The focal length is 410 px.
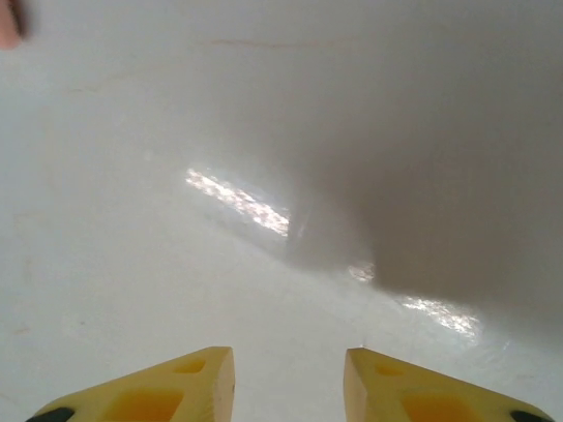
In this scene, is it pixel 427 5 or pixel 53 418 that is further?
pixel 427 5

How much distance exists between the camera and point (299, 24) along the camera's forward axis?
0.091 m

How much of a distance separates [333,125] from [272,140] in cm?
1.6

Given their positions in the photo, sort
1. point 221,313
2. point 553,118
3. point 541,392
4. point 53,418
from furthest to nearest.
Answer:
point 221,313 → point 541,392 → point 553,118 → point 53,418

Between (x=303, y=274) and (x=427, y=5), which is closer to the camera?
(x=427, y=5)

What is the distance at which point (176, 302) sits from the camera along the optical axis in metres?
0.133

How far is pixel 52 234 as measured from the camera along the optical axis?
0.142 meters

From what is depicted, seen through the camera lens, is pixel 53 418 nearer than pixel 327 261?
Yes

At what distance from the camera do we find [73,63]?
0.114 metres

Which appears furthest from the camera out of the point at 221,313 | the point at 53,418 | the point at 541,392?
the point at 221,313

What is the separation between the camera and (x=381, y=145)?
9.4 centimetres

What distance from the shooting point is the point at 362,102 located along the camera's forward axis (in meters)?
0.092

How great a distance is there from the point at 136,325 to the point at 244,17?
4.26 inches

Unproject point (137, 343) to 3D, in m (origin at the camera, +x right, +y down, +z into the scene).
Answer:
(-0.053, 0.049, 0.147)

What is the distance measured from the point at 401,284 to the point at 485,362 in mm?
31

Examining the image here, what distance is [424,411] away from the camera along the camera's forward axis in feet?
0.229

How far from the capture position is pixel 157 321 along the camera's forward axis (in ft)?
0.457

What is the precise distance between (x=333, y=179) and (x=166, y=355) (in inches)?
3.61

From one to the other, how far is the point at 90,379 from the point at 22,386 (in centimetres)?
4.7

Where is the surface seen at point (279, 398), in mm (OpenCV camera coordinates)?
(-1, 63, 134)

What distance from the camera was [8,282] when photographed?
16.0 centimetres

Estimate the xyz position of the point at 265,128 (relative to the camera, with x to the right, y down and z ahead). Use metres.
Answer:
(-0.004, -0.021, 0.102)

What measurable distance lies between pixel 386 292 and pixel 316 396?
0.046 metres
